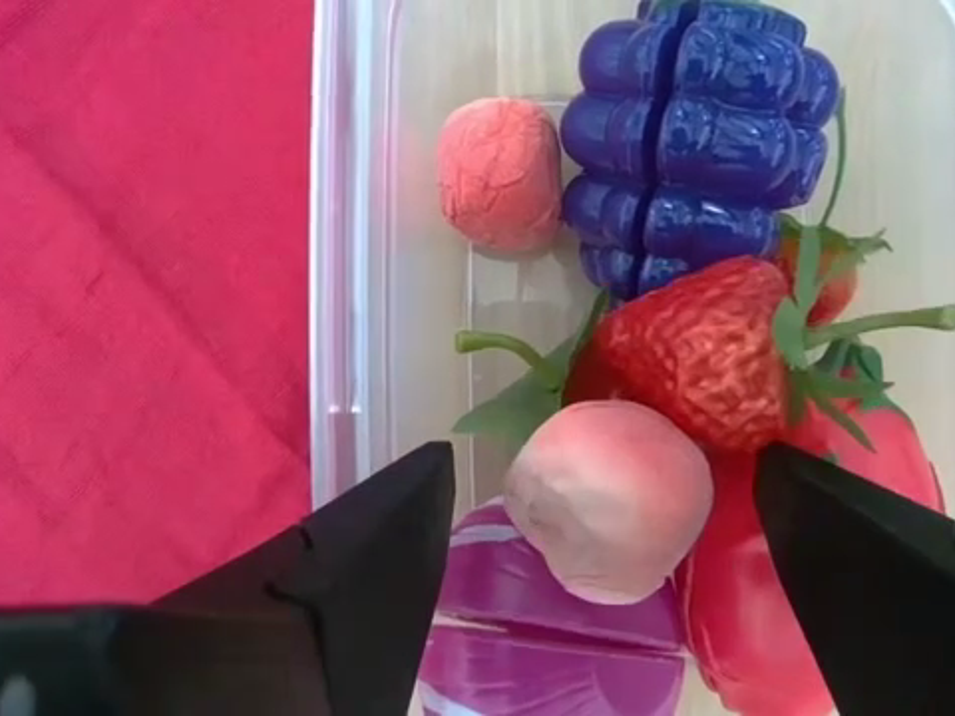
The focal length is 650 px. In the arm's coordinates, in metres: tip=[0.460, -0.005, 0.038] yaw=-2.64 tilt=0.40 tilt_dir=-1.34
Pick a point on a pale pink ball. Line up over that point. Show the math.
Pale pink ball: at (609, 504)
Where the gripper would land: (609, 476)
Error right in the picture: about -0.004 m
Error up in the picture: about -0.001 m
Picture right, in the arm's axes = (cos(yaw), sin(yaw)) = (cos(-2.64), sin(-2.64)) = (-0.877, -0.481)
Picture up, in the arm's axes = (-sin(yaw), cos(yaw)) = (0.481, -0.877)
Move = error right * picture right + error up * picture up = -0.004 * (-0.877, -0.481) + (-0.001) * (0.481, -0.877) = (0.003, 0.003) m
New position = tip + move = (0.460, -0.005) + (0.003, 0.003) = (0.463, -0.002) m
Distance to move = sqrt(0.003^2 + 0.003^2) = 0.004 m
Already lined up (within 0.02 m)? 0.004 < 0.02, so yes
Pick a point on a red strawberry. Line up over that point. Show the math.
Red strawberry: at (707, 357)
Where the gripper would land: (609, 476)
Error right in the picture: about 0.013 m
Error up in the picture: about 0.019 m
Picture right, in the arm's axes = (cos(yaw), sin(yaw)) = (cos(-2.64), sin(-2.64)) = (-0.877, -0.481)
Picture up, in the arm's axes = (-sin(yaw), cos(yaw)) = (0.481, -0.877)
Move = error right * picture right + error up * picture up = 0.013 * (-0.877, -0.481) + 0.019 * (0.481, -0.877) = (-0.002, -0.023) m
New position = tip + move = (0.460, -0.005) + (-0.002, -0.023) = (0.458, -0.028) m
Distance to move = sqrt((-0.002)^2 + (-0.023)^2) = 0.023 m
Already lined up (within 0.02 m)? 0.023 >= 0.02, so no
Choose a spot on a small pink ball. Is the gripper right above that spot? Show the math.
Small pink ball: at (502, 178)
Where the gripper would land: (609, 476)
Error right in the picture: about -0.017 m
Error up in the picture: about 0.054 m
Picture right, in the arm's axes = (cos(yaw), sin(yaw)) = (cos(-2.64), sin(-2.64)) = (-0.877, -0.481)
Picture up, in the arm's axes = (-sin(yaw), cos(yaw)) = (0.481, -0.877)
Move = error right * picture right + error up * picture up = -0.017 * (-0.877, -0.481) + 0.054 * (0.481, -0.877) = (0.041, -0.039) m
New position = tip + move = (0.460, -0.005) + (0.041, -0.039) = (0.501, -0.044) m
Distance to move = sqrt(0.041^2 + (-0.039)^2) = 0.057 m
Lined up (within 0.02 m)? 0.057 >= 0.02, so no
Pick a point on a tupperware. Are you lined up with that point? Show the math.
Tupperware: at (351, 299)
Where the gripper would land: (609, 476)
Error right in the picture: about -0.050 m
Error up in the picture: about 0.034 m
Picture right, in the arm's axes = (cos(yaw), sin(yaw)) = (cos(-2.64), sin(-2.64)) = (-0.877, -0.481)
Picture up, in the arm's axes = (-sin(yaw), cos(yaw)) = (0.481, -0.877)
Move = error right * picture right + error up * picture up = -0.050 * (-0.877, -0.481) + 0.034 * (0.481, -0.877) = (0.060, -0.006) m
New position = tip + move = (0.460, -0.005) + (0.060, -0.006) = (0.520, -0.011) m
Distance to move = sqrt(0.060^2 + (-0.006)^2) = 0.060 m
Lined up (within 0.02 m)? 0.060 >= 0.02, so no
